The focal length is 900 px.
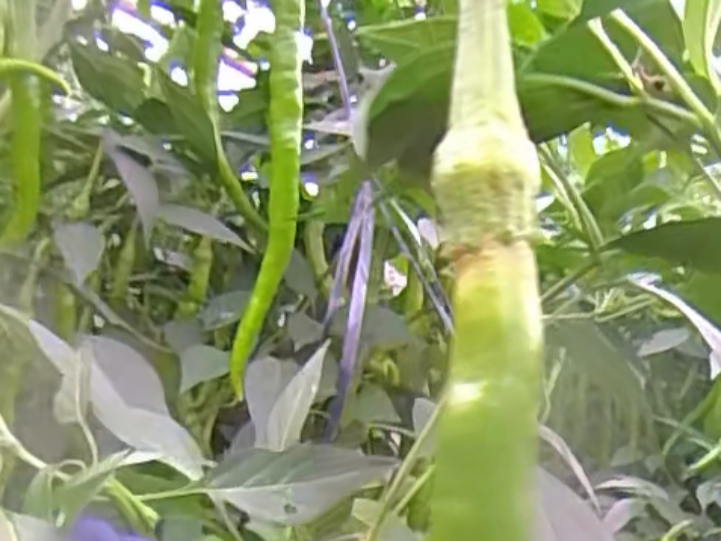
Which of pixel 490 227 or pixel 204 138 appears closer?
pixel 490 227

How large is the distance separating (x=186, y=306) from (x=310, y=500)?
37.2 cm

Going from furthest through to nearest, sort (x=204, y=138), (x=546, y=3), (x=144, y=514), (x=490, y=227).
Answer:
(x=204, y=138)
(x=144, y=514)
(x=546, y=3)
(x=490, y=227)

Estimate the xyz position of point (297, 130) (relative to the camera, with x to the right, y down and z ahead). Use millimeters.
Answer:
(-33, -74, 478)

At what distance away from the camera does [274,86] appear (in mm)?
490

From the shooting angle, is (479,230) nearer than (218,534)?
Yes

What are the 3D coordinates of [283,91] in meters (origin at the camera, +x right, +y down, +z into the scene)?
(-0.041, -0.096, 0.487)

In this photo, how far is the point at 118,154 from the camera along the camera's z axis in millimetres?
549

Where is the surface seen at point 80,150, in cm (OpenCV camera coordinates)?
(-19.9, -8.6, 65.8)

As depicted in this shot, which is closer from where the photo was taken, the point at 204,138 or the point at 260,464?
the point at 260,464

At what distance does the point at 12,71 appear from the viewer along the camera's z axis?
474 mm

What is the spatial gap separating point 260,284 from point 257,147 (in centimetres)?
19.2

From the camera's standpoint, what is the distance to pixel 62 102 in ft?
2.041

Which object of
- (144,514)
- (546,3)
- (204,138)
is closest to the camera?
(546,3)

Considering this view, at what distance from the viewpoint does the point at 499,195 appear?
97mm

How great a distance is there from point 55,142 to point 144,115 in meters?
0.072

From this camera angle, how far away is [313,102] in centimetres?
74.5

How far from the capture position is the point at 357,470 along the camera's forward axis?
0.300m

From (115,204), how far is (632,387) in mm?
456

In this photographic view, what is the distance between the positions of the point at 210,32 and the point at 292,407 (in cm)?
33.2

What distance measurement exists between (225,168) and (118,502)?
380mm

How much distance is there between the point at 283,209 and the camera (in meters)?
0.476

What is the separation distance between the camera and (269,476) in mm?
295
